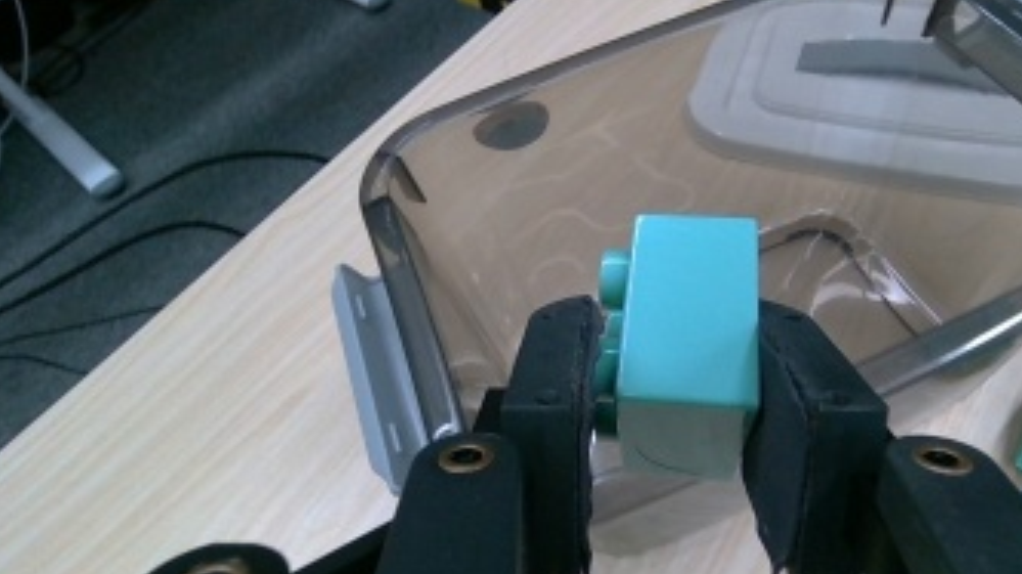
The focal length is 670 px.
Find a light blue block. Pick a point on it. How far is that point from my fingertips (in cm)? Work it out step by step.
Where the fingertips would meet: at (667, 366), depth ~ 11.4 cm
Light blue block: at (689, 336), depth ~ 9.7 cm
Ahead = object depth - fingertip depth = 9.7 - 11.4 = -1.7 cm
Right of the fingertips ~ 0.2 cm
Down from the fingertips ~ -0.5 cm
Straight-line distance = sqrt(ahead**2 + right**2 + down**2) = sqrt((-1.7)**2 + 0.2**2 + (-0.5)**2) = 1.8 cm
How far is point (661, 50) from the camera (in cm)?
25.8
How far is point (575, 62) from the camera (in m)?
0.252
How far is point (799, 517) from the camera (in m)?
0.076
